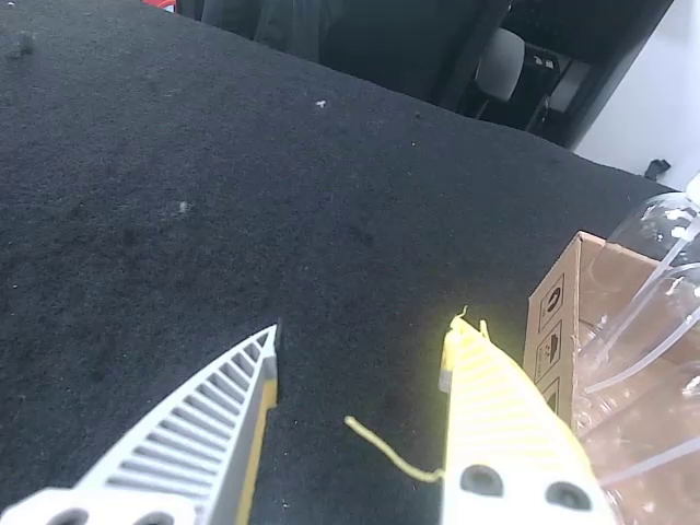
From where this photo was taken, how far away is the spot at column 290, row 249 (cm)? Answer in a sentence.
The depth of the spot at column 290, row 249 is 33.5 centimeters.
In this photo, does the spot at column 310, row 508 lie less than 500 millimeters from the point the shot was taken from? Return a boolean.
True
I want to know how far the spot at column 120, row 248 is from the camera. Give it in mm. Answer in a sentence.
The estimated depth of the spot at column 120, row 248 from the camera is 306 millimeters.
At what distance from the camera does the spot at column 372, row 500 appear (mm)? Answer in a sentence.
The spot at column 372, row 500 appears at a camera distance of 236 millimeters.
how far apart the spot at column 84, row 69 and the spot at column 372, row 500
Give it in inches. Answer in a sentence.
The 3D distance between the spot at column 84, row 69 and the spot at column 372, row 500 comes to 16.3 inches.
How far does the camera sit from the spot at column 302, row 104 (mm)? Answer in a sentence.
The spot at column 302, row 104 appears at a camera distance of 470 millimeters.
